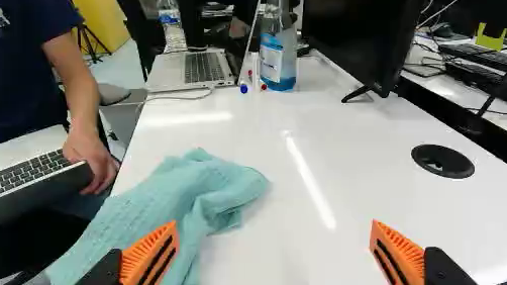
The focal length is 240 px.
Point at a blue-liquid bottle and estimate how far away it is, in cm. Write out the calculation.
Pixel: (277, 26)
Edges: (262, 20), (291, 20)
Size in the image = 291 - 262 = 29 px
Real size ≈ 6.5 cm
Depth = focal length × real size / size in the image = 240 × 6.5 / 29 = 53.8 cm
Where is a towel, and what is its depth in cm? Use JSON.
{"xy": [198, 190], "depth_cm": 27.4}
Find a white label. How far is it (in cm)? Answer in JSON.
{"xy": [271, 55], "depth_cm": 56.0}
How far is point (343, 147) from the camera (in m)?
0.412
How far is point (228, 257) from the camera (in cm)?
25.0
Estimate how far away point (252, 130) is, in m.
0.453
